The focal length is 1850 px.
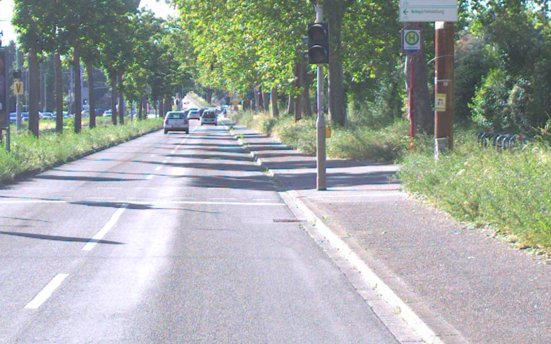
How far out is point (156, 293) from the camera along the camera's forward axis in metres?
15.0

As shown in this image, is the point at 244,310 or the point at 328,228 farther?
the point at 328,228

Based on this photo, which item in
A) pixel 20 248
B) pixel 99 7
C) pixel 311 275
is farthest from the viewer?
pixel 99 7

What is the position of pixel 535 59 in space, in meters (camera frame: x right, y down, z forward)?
(8.60, -3.70, 61.40)

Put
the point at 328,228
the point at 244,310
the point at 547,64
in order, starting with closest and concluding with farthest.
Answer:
the point at 244,310 < the point at 328,228 < the point at 547,64

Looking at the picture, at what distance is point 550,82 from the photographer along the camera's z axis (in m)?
58.2

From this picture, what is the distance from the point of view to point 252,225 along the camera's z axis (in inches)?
923

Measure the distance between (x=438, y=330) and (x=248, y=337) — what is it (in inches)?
50.0

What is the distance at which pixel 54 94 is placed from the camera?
191ft

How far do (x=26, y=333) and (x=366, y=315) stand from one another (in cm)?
261

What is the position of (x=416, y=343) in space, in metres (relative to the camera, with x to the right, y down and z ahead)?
(0.91, 1.11, 12.04)

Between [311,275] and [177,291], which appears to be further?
[311,275]

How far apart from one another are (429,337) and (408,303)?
2.05 metres

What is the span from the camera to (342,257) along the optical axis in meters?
18.7

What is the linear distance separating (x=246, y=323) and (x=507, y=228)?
7.96 meters

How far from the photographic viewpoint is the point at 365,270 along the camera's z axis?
1734 cm

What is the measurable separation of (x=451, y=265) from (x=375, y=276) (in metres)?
0.76

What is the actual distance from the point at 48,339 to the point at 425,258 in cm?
584

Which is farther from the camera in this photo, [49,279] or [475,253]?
[475,253]

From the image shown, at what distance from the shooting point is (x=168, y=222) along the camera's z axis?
23.7 metres

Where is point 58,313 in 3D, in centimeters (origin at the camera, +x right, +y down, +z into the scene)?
(-159, 103, 1354)

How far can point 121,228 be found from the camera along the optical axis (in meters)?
22.4

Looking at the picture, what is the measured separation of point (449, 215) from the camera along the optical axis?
2302cm
